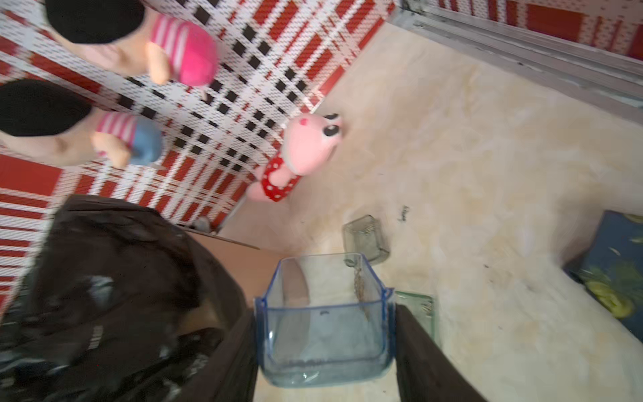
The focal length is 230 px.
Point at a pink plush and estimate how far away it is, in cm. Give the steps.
Position in the image: (311, 133)
Edge pixels: (266, 201), (326, 115)
Span in pixels = sqrt((326 - 266)**2 + (201 - 115)**2) = 105 px
Actual span ~ 18.2 cm
Depth = focal length * actual span / span in pixels = 230 * 18.2 / 105 = 39.9 cm
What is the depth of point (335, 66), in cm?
49.9
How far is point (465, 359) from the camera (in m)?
0.226
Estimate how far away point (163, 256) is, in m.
0.209
